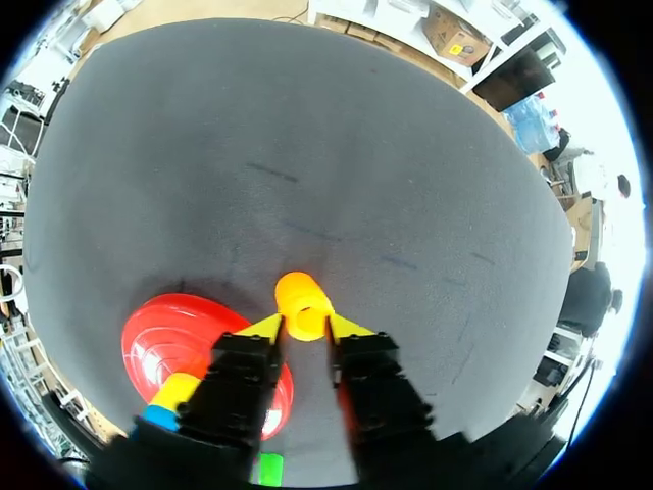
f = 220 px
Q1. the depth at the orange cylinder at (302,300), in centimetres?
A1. ~11.0 centimetres

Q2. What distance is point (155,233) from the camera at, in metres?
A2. ~0.145 metres

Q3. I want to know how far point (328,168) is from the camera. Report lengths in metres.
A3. ~0.155 metres

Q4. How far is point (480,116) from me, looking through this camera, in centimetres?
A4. ~16.7 centimetres

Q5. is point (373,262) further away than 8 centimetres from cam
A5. Yes

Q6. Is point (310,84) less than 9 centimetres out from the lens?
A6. No

